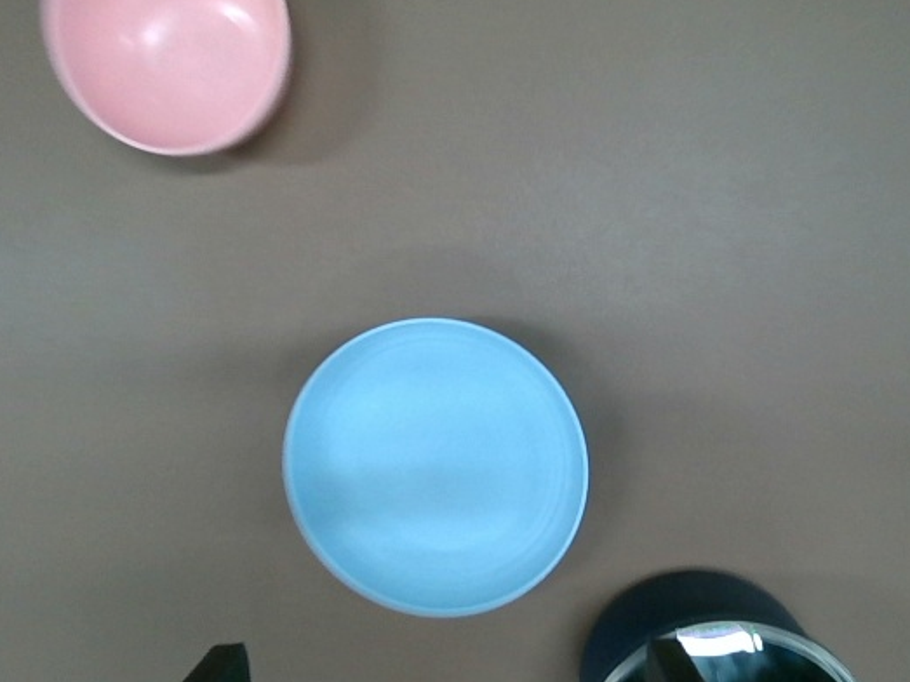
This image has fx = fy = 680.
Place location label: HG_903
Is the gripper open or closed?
The gripper is open.
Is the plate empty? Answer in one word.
Yes
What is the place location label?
HG_903
how far away is the light blue plate at (437, 463) from the camera in this shot
45.4 cm.
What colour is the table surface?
Greyish brown
Is the closest approach of the TCP's axis to the light blue plate at (437, 463) within 4 cm? Reply YES or NO.
YES.
